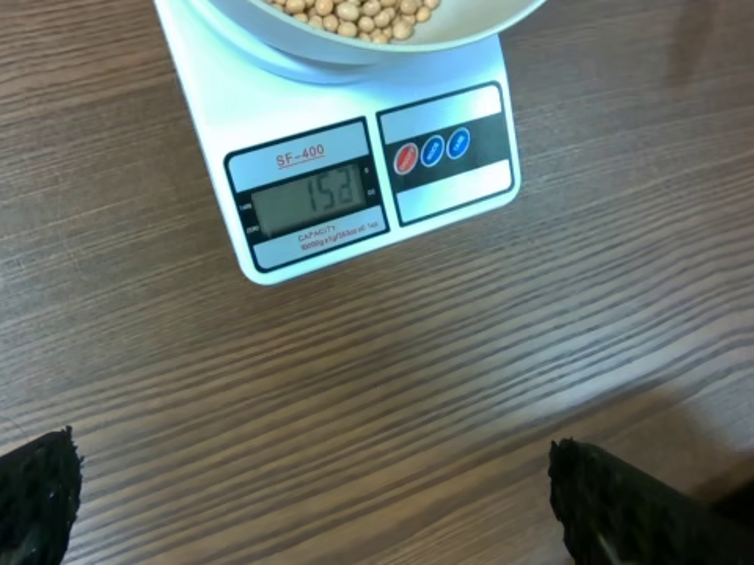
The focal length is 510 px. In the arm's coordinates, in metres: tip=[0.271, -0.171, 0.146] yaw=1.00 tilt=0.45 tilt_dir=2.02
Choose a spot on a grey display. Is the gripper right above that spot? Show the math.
Grey display: at (321, 195)
Where the gripper would land: (245, 327)
Error right in the image ≈ 0.033 m
Error up in the image ≈ 0.064 m
Image right, in the arm's axes = (cos(yaw), sin(yaw)) = (cos(1.00), sin(1.00)) = (0.540, 0.841)
Image up, in the arm's axes = (-sin(yaw), cos(yaw)) = (-0.841, 0.540)
Move = error right × image right + error up × image up = 0.033 × (0.540, 0.841) + 0.064 × (-0.841, 0.540) = (-0.036, 0.062) m
New position = tip + move = (0.271, -0.171) + (-0.036, 0.062) = (0.235, -0.109) m
Length of the move = √((-0.036)² + 0.062²) = 0.072 m
Lined up (within 0.02 m)? 0.072 ≥ 0.02, so no
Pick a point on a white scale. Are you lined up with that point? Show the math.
White scale: at (360, 162)
Where the gripper would land: (245, 327)
Error right in the image ≈ 0.050 m
Error up in the image ≈ 0.079 m
Image right, in the arm's axes = (cos(yaw), sin(yaw)) = (cos(1.00), sin(1.00)) = (0.540, 0.841)
Image up, in the arm's axes = (-sin(yaw), cos(yaw)) = (-0.841, 0.540)
Move = error right × image right + error up × image up = 0.050 × (0.540, 0.841) + 0.079 × (-0.841, 0.540) = (-0.039, 0.085) m
New position = tip + move = (0.271, -0.171) + (-0.039, 0.085) = (0.232, -0.086) m
Length of the move = √((-0.039)² + 0.085²) = 0.094 m
Lined up (within 0.02 m)? 0.094 ≥ 0.02, so no
